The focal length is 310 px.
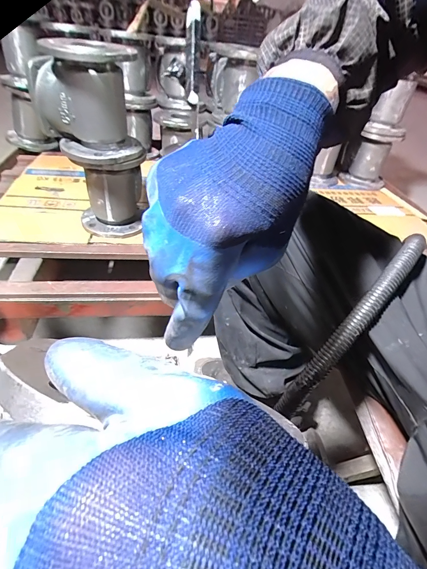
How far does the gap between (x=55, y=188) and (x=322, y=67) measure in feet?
3.161

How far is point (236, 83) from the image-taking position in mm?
989

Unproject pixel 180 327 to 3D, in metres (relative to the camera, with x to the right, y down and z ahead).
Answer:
(-0.021, 0.027, 0.196)

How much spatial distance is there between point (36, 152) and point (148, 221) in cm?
122.6

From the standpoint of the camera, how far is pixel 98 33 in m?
0.991

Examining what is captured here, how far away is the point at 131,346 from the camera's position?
0.725m

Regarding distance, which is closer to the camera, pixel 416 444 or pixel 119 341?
pixel 416 444

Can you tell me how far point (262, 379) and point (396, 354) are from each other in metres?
0.243

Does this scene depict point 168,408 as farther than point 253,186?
No

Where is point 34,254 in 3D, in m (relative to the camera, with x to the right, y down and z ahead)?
(-0.424, -0.071, 0.735)

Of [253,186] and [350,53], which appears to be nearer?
[253,186]

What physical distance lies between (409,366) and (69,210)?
89.9cm

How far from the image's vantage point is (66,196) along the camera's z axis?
3.082 ft

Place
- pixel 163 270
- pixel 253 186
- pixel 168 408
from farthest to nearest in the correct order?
pixel 163 270 → pixel 253 186 → pixel 168 408

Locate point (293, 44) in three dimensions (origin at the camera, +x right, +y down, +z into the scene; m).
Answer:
(0.055, -0.167, 0.214)

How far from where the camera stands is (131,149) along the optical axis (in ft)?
2.337

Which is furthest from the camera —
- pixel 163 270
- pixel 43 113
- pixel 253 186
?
pixel 43 113

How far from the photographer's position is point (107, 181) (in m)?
0.732

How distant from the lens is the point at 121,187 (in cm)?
78.0

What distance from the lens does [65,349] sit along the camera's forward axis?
124 millimetres

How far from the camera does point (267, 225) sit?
0.544 ft

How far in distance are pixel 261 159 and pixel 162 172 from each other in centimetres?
5.7

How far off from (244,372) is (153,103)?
113.1cm
